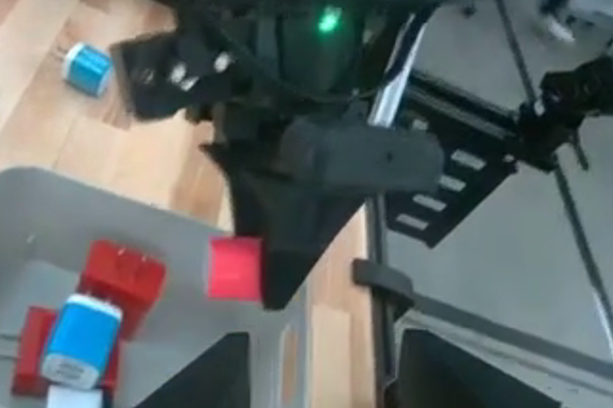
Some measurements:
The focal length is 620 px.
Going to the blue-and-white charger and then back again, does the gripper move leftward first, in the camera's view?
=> yes
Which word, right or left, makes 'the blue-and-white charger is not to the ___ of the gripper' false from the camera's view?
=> left
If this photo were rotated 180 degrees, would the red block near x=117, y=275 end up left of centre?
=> no
